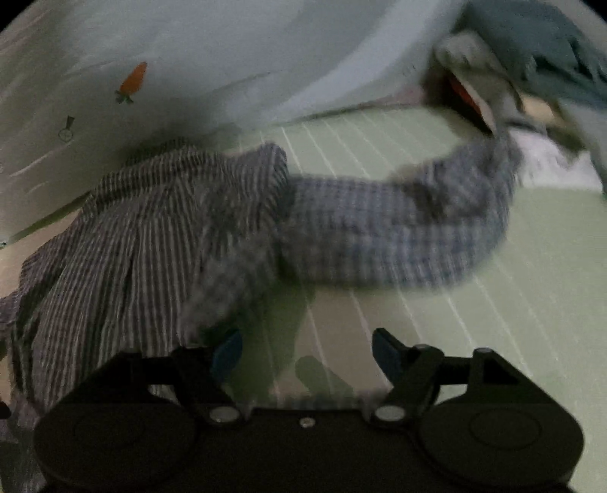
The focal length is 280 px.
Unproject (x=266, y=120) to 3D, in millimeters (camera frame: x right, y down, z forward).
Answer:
(-73, -243, 436)

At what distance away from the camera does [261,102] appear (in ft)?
1.304

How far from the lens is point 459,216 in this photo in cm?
21.6

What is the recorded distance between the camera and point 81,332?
0.628 ft

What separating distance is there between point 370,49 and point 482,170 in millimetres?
267

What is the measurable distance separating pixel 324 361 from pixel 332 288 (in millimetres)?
65

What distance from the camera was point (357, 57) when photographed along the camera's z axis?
0.366 metres

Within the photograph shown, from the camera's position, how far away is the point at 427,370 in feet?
0.247

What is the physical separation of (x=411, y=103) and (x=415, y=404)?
1.900 feet

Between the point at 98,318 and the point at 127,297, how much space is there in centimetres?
3.8

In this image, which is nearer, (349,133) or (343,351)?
(343,351)

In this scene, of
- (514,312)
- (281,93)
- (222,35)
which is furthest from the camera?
(281,93)

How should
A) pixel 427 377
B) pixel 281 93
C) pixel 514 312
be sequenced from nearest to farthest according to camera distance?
1. pixel 427 377
2. pixel 514 312
3. pixel 281 93

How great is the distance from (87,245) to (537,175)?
608 mm

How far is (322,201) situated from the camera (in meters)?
0.290

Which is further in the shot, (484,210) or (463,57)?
(463,57)

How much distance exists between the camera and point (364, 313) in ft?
0.708

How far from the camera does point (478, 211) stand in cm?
21.2

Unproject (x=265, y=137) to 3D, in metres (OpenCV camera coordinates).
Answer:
(-0.074, -0.208, 0.432)

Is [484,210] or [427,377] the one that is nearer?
[427,377]

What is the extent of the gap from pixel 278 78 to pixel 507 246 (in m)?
0.389

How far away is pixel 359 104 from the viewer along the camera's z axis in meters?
0.455

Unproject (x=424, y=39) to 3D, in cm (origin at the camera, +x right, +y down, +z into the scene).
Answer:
(19.8, -38.6, 34.3)
